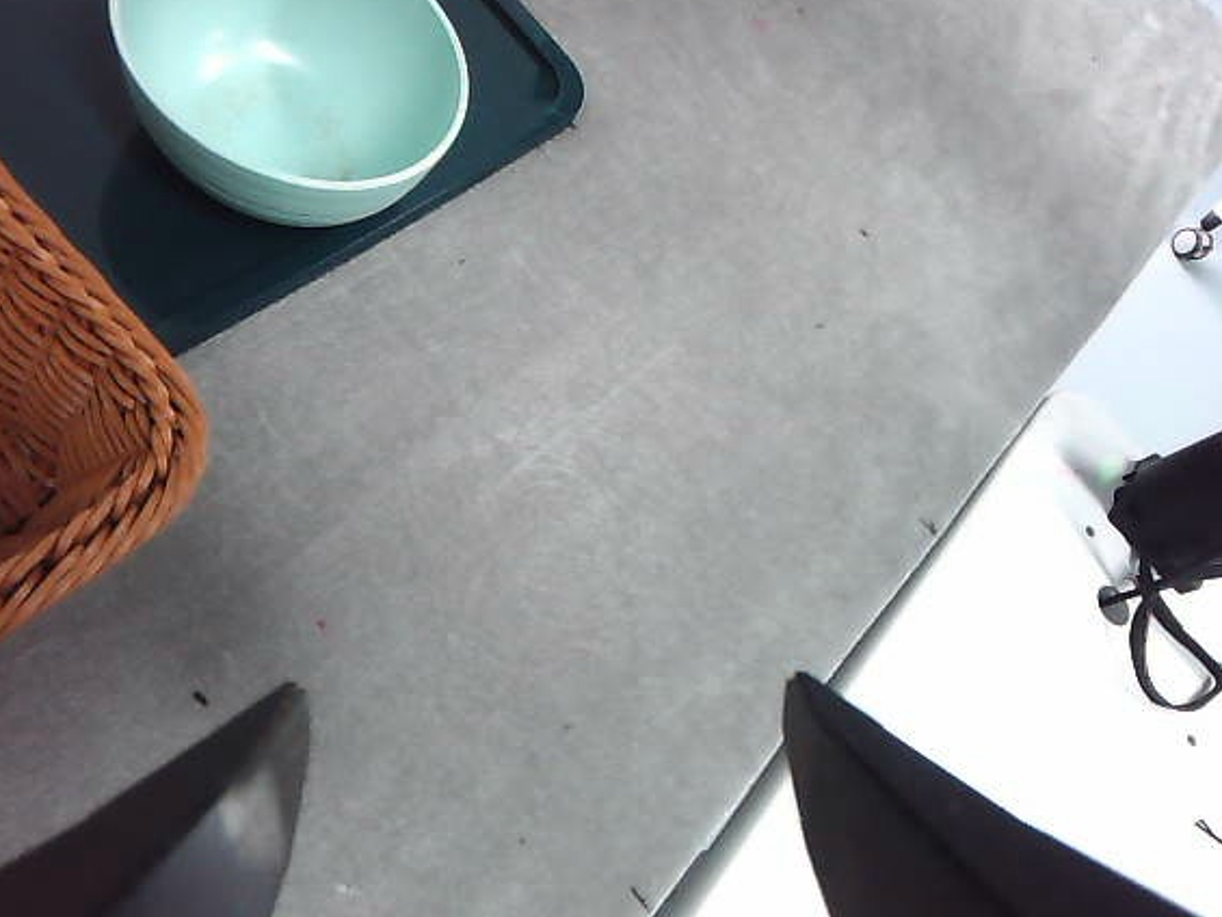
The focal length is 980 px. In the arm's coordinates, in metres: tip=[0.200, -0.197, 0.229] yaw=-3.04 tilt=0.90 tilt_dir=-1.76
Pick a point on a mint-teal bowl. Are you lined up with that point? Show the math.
Mint-teal bowl: pixel (286, 81)
Where the gripper would land if it went straight down: (321, 877)
Gap right in the image ≈ -0.048 m
Gap up in the image ≈ 0.291 m
Image right, in the arm's axes = (cos(yaw), sin(yaw)) = (cos(-3.04), sin(-3.04)) = (-0.995, -0.101)
Image up, in the arm's axes = (-sin(yaw), cos(yaw)) = (0.101, -0.995)
Move = gap right × image right + gap up × image up = -0.048 × (-0.995, -0.101) + 0.291 × (0.101, -0.995) = (0.077, -0.285) m
Target = tip + move = (0.200, -0.197) + (0.077, -0.285) = (0.277, -0.482) m
Length of the move = √(0.077² + (-0.285)²) = 0.295 m
Lined up (within 0.02 m)? 0.295 ≥ 0.02, so no
